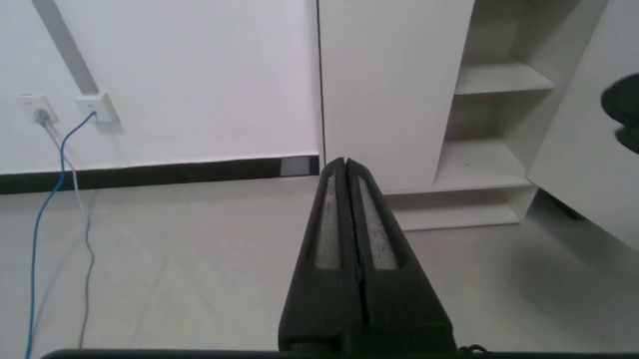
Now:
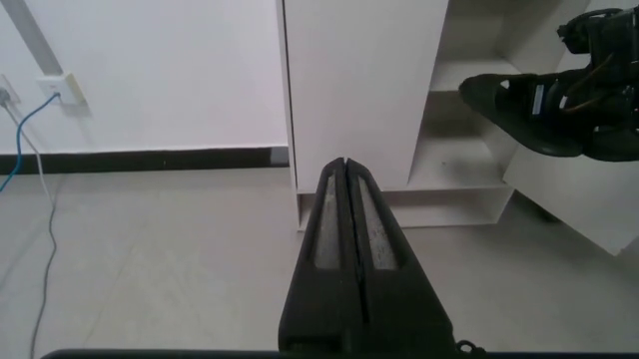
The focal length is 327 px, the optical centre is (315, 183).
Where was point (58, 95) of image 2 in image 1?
[94, 113]
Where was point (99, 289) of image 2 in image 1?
[138, 297]
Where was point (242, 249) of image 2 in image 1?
[272, 255]
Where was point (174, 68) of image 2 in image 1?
[203, 83]
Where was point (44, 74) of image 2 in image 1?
[82, 94]
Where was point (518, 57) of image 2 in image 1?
[536, 59]
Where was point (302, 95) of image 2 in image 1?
[333, 102]
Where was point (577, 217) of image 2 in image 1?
[606, 211]
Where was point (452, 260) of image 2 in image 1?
[480, 260]
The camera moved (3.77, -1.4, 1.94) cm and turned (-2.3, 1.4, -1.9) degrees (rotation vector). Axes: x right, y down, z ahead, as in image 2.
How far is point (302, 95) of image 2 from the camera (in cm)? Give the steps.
Match in image 1: (333, 102)
Lens distortion: small
Corrected for the turn = (333, 102) rotated by (2.3, -1.4, 1.9) degrees = (328, 89)
Parallax in x = 328 - 302 = 26 px
Pixels from centre = 328 - 315 = 13 px
Depth = (focal length * move right - pixels from centre * move ahead) / parallax = (327 * 3.77 - 13 * 1.94) / 26 = (1232.79 - 25.22) / 26 = 1207.57 / 26 = 46.4 cm
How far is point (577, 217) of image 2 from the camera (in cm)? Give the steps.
Match in image 1: (606, 211)
Lens distortion: too large to triangulate
Depth: about 49.6 cm
